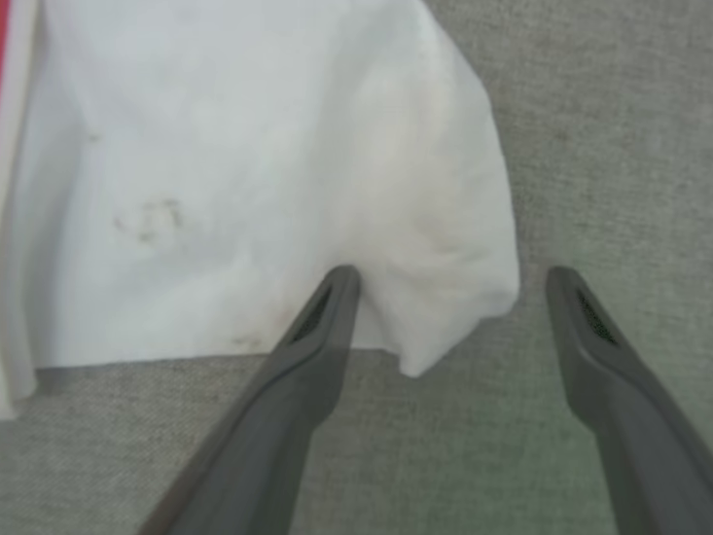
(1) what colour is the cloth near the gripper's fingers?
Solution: the cloth is white, with a few brownish marks on it.
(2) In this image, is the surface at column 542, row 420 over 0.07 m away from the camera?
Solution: yep
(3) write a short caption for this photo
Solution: a gripper reaches for the folded corner of a cloth on a woven surface.
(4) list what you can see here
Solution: white cloth, grey fabric surface, two gripper fingers, a bit of something red
